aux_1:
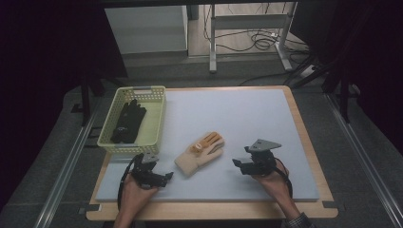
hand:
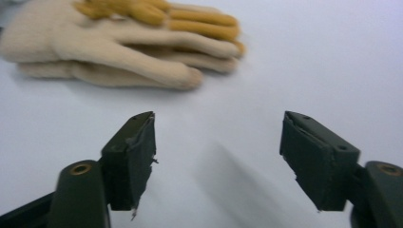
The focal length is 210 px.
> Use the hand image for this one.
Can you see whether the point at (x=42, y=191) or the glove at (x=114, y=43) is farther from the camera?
the glove at (x=114, y=43)
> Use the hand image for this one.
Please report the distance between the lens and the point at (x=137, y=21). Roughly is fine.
about 7 in
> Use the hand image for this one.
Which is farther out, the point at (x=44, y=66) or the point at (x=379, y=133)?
the point at (x=44, y=66)
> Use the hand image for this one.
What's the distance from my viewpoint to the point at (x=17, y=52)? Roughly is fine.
about 7 in
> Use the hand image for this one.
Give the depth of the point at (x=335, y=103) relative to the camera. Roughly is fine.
about 7 in
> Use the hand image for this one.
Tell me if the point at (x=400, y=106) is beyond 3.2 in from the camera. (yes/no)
yes
